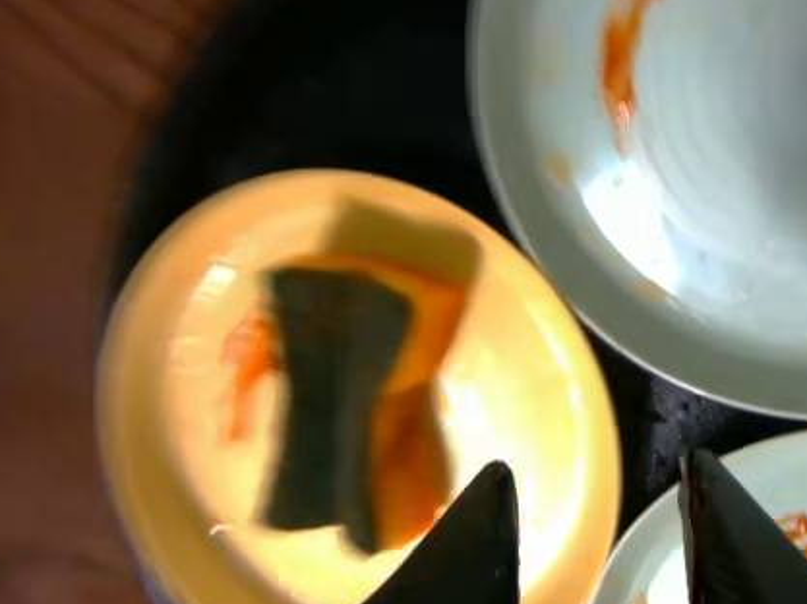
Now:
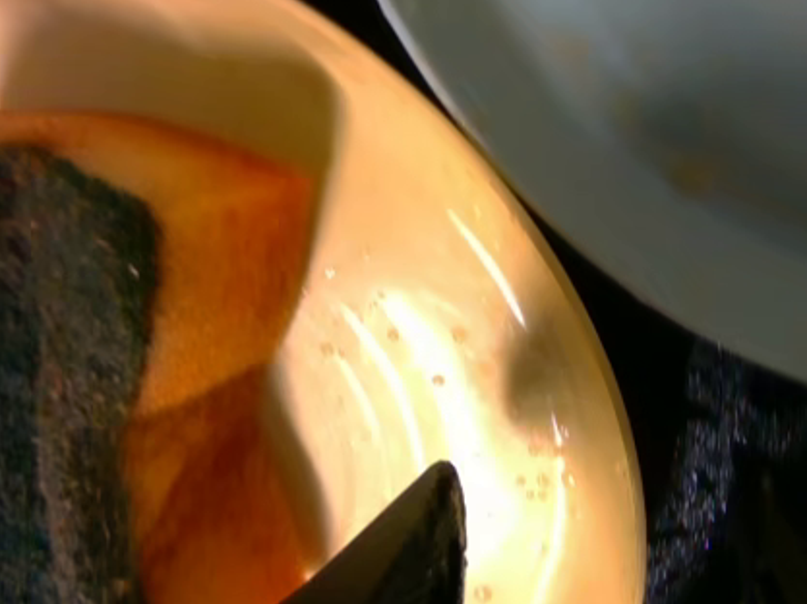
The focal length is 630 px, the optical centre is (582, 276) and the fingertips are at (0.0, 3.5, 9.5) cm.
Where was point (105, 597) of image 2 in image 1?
[360, 484]
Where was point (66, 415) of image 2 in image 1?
[359, 391]
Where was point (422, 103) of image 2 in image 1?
[519, 255]
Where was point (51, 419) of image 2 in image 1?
[352, 393]
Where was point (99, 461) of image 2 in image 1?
[366, 417]
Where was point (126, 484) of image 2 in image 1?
[371, 431]
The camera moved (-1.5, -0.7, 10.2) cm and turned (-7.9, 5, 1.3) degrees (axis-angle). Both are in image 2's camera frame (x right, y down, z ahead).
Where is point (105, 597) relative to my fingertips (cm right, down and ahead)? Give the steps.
Match in image 1: (360, 484)
Lens distortion: small
Corrected for the turn = (360, 484) rotated by (7.9, -5, -1.3) degrees = (309, 402)
Shift in x = 309 - 105 = 204 px
Pixels from centre = 309 - 582 = -273 px
Depth = (focal length * move right - pixels from centre * move ahead) / shift = (630 * (-1.5) - (-273) * 10.2) / 204 = (-945 - (-2784.6)) / 204 = 1839.6 / 204 = 9.0 cm
Right of the camera = (x - centre x) * depth / focal length = (105 - 582) * 9.0 / 630 = -6.8 cm
Down from the camera = (y - centre y) * depth / focal length = (597 - 276) * 9.0 / 630 = 4.6 cm
From the fingertips = (right, down, depth) - fingertips = (-6.8, 4.6, 9.0) - (0.0, 3.5, 9.5) = (-6.8, 1.1, -0.5) cm
Is that point where the fingertips would close? no
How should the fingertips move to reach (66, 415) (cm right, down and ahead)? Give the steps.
Match in image 1: (359, 391)
Lens distortion: small
Corrected for the turn = (359, 391) rotated by (7.9, -5, -1.3) degrees = (301, 311)
Shift in x = 301 - 66 = 235 px
Pixels from centre = 301 - 582 = -281 px
Depth = (focal length * move right - pixels from centre * move ahead) / shift = (630 * (-1.5) - (-281) * 10.2) / 235 = (-945 - (-2866.2)) / 235 = 1921.2 / 235 = 8.2 cm
Right of the camera = (x - centre x) * depth / focal length = (66 - 582) * 8.2 / 630 = -6.7 cm
Down from the camera = (y - centre y) * depth / focal length = (415 - 276) * 8.2 / 630 = 1.8 cm
From the fingertips = (right, down, depth) - fingertips = (-6.7, 1.8, 8.2) - (0.0, 3.5, 9.5) = (-6.7, -1.7, -1.3) cm
Is that point where the fingertips would close? no
